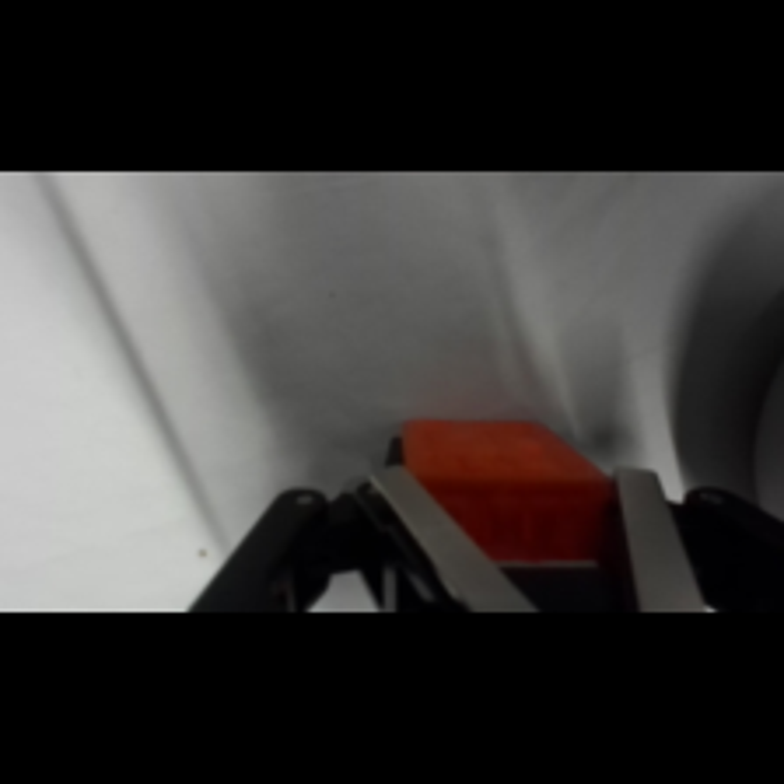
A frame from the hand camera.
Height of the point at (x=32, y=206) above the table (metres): 0.000
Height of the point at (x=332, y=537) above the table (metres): 0.058
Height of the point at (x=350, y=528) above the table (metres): 0.056
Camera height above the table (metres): 0.154
